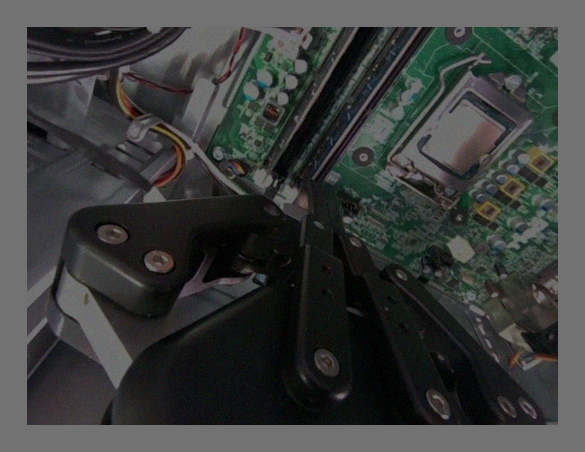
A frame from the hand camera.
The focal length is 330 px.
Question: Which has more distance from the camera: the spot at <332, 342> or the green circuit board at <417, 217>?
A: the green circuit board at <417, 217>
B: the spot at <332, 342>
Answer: A

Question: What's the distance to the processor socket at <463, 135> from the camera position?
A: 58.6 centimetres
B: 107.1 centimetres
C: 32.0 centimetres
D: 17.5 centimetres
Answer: D

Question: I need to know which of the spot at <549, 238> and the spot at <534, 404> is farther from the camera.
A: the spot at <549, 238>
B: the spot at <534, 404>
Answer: A

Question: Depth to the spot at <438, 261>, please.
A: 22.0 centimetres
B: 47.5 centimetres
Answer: A

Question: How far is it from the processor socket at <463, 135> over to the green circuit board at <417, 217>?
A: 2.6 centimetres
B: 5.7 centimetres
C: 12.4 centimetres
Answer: B

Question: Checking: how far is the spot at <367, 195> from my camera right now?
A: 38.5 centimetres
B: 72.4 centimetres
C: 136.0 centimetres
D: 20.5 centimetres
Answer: D

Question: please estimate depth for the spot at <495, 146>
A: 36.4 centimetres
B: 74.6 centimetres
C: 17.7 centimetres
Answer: C

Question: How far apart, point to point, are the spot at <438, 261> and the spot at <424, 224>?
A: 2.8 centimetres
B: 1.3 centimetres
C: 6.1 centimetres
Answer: A

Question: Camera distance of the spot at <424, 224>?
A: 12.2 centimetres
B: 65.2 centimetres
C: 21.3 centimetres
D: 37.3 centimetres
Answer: C

